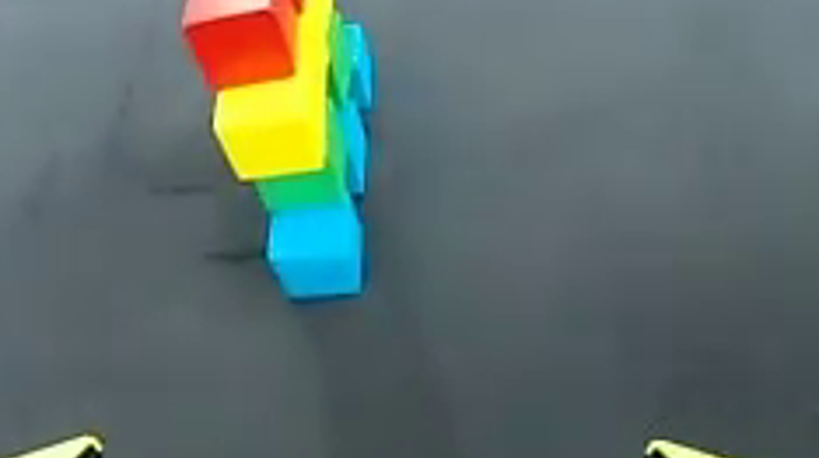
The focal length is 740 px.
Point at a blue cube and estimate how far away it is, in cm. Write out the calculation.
Position in the image: (316, 246)
Edges: (267, 249), (362, 249)
Span in the image = 362 - 267 = 95 px
Physical span ~ 3.5 cm
Distance = focal length * physical span / span in the image = 740 * 3.5 / 95 = 27.3 cm
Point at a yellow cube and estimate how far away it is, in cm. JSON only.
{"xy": [271, 124], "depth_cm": 23.2}
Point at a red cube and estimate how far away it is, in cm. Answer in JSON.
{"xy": [239, 19], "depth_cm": 21.9}
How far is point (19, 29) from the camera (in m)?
0.44
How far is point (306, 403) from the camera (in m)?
0.27
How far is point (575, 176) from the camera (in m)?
0.31
